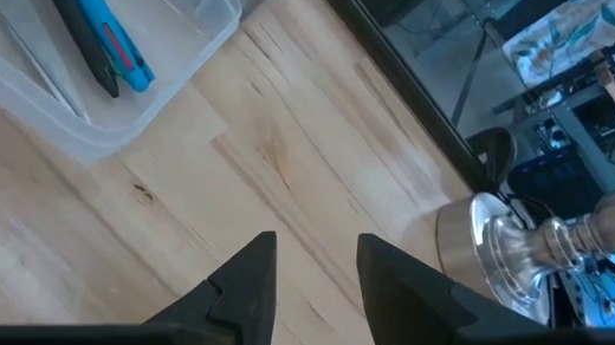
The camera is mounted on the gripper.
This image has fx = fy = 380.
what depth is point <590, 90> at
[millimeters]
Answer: 2912
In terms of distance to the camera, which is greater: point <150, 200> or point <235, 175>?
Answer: point <235, 175>
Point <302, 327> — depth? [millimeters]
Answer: 209
